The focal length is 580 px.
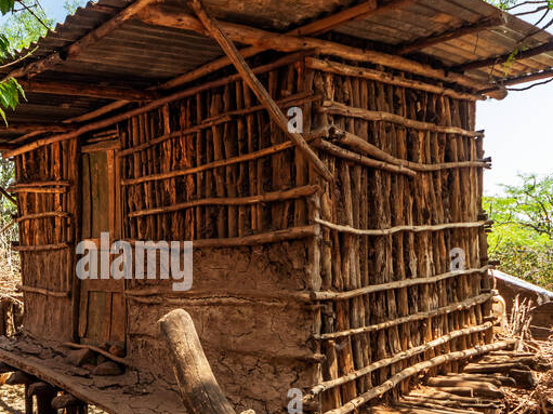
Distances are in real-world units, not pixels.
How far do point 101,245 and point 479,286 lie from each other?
4.82m

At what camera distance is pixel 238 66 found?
4758 millimetres

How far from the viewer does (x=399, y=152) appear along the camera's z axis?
6.60m

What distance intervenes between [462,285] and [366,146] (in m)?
2.62

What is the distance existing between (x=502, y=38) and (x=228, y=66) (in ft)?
8.54

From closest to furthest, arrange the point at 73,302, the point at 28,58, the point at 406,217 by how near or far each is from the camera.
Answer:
the point at 28,58
the point at 406,217
the point at 73,302

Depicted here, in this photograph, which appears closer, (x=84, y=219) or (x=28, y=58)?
(x=28, y=58)

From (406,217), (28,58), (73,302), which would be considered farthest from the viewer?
(73,302)

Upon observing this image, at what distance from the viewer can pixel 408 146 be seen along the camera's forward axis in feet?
22.3

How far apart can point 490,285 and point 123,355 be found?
4778 mm

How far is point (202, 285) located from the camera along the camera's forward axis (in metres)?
6.04

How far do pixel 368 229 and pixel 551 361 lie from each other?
3.94 meters

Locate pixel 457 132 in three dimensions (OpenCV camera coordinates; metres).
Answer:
(1.93, -0.77, 7.61)

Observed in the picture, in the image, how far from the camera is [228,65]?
6154 millimetres

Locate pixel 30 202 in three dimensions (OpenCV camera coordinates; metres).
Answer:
(-3.91, -0.11, 8.76)

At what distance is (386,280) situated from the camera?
20.1 ft

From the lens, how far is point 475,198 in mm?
8037

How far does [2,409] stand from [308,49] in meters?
9.57

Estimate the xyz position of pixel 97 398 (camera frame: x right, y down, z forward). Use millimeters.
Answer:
(-1898, 2039, 5742)

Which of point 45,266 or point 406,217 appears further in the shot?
point 45,266

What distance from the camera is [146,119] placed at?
22.8 ft

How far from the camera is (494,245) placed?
20.0 m

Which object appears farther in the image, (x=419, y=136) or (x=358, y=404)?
(x=419, y=136)
